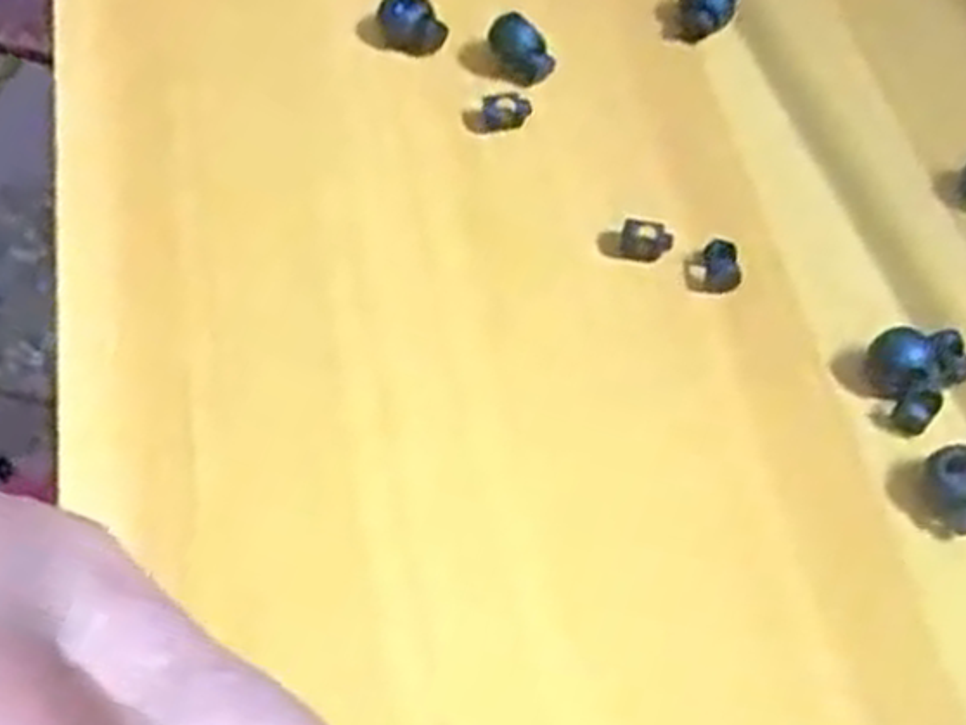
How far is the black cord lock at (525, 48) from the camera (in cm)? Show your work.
Edge pixels: (501, 14), (539, 83)
True span: about 2.2 cm
Apparent span = sqrt((539 - 501)^2 + (83 - 14)^2) = 79 px
Focal length: about 1310 px
Depth = focal length * true span / apparent span = 1310 * 2.2 / 79 = 36.5 cm
